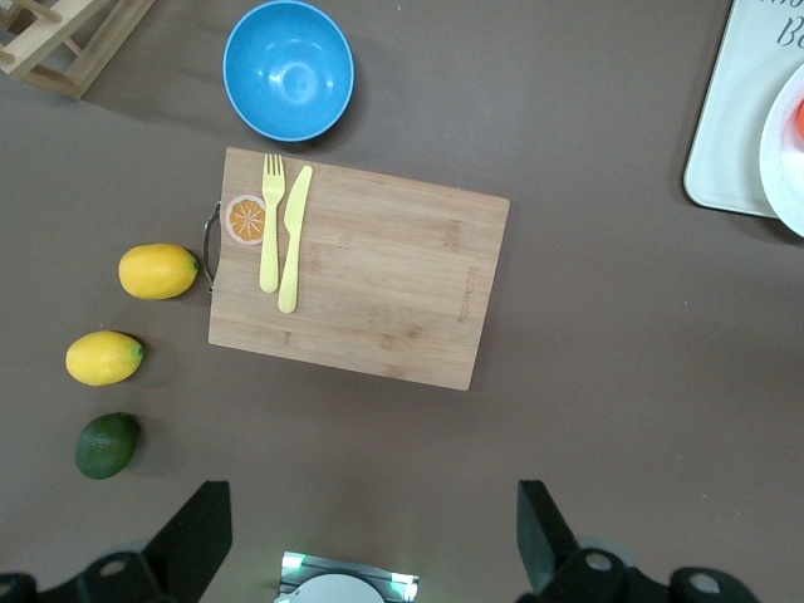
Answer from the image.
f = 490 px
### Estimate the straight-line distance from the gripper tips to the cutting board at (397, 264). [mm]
426

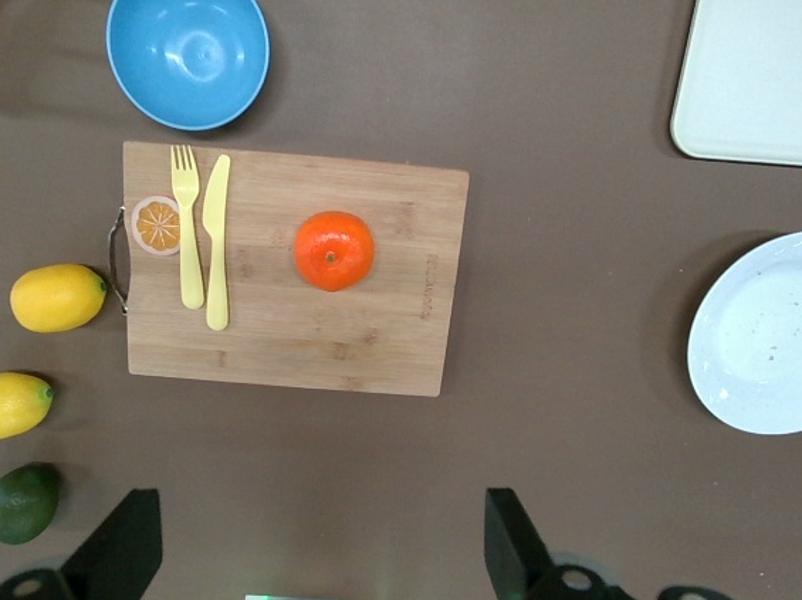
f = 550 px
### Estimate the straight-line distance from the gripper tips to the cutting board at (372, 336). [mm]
407

